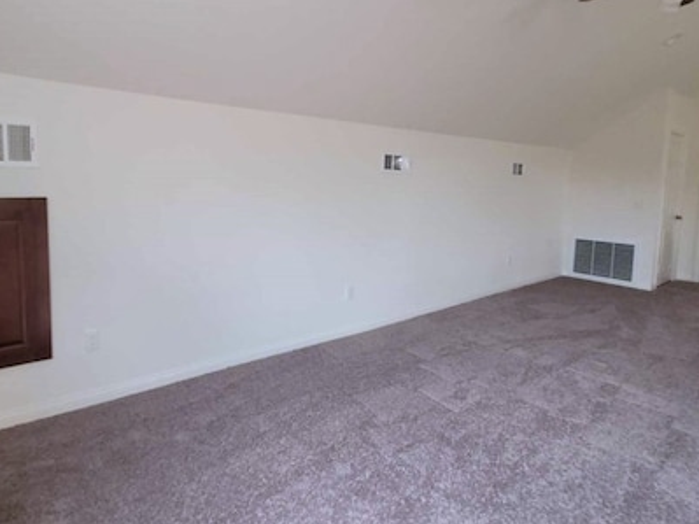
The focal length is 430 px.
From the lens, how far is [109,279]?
2597 millimetres

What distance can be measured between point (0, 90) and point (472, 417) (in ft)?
10.5

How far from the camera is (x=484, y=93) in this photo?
12.7ft

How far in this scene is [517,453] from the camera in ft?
8.02

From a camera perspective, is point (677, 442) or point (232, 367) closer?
point (677, 442)

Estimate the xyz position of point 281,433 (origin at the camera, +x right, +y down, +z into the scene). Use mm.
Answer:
(-392, 930, 2489)

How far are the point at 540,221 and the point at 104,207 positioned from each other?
5.60 meters

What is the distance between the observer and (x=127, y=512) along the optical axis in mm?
1876

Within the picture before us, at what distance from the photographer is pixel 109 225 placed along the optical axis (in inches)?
99.8

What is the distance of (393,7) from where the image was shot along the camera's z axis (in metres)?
2.41

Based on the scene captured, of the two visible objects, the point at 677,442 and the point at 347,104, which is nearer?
the point at 677,442

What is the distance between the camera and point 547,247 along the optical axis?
21.4 feet

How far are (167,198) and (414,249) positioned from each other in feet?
8.51

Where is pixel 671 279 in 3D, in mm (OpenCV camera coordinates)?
(4606, 187, 6634)

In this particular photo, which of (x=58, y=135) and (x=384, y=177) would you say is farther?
(x=384, y=177)

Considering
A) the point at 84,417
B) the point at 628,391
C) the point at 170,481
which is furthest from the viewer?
the point at 628,391

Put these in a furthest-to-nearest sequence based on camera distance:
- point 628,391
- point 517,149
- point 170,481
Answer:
point 517,149, point 628,391, point 170,481

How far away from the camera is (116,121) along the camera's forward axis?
8.03ft

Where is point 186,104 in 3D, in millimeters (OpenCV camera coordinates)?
(-1081, -1051, 2688)

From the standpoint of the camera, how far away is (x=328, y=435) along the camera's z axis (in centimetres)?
250

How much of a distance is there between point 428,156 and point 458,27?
1716mm

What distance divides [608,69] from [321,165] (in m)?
3.11

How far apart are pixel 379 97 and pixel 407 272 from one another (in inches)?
72.8
